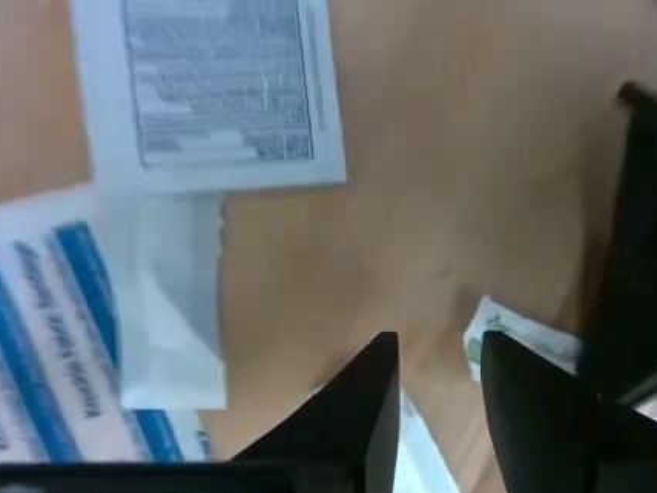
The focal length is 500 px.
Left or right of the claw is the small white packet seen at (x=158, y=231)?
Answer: left
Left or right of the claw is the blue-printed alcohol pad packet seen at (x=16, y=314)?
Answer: left
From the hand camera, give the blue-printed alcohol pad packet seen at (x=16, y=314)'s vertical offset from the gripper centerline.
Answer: up: 1.4 centimetres
